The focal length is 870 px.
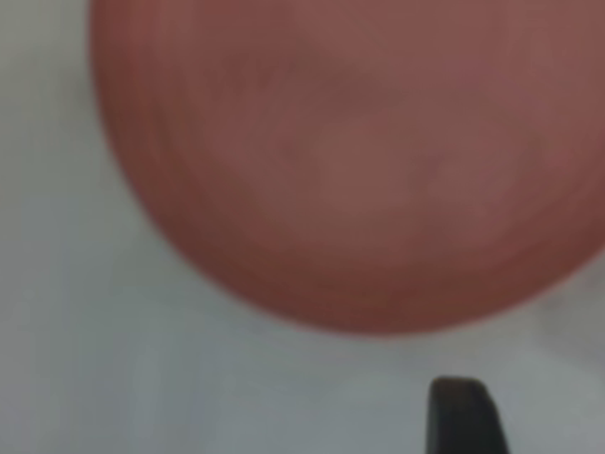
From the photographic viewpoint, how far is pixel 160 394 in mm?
331

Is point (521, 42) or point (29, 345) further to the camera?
point (29, 345)

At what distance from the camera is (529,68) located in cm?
27.7

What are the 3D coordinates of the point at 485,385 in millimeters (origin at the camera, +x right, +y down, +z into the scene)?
(60, 52, 285)

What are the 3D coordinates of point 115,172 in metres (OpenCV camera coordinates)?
(-0.072, -0.021, 0.335)

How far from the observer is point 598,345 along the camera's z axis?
0.274 metres

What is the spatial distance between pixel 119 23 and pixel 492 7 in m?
0.137

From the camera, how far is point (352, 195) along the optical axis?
29.9 cm

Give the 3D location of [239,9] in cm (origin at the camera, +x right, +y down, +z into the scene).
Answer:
(-2.3, -7.8, 31.2)

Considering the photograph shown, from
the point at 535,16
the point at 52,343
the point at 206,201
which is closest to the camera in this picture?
the point at 535,16

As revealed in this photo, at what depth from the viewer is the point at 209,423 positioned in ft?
1.061

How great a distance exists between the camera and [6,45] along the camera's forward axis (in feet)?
1.152

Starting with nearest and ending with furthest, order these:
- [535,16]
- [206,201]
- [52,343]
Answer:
[535,16], [206,201], [52,343]

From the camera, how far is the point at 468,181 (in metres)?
0.285

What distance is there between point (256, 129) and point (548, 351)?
0.124 meters

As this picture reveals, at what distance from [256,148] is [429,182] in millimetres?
64

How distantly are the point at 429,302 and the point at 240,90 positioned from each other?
0.101 m

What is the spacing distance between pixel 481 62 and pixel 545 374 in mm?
102

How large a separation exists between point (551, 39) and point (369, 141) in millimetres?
66

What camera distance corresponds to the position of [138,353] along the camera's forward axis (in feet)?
1.094

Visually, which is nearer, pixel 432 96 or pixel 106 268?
pixel 432 96

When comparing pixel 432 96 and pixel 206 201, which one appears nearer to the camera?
pixel 432 96

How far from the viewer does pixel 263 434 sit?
316 mm
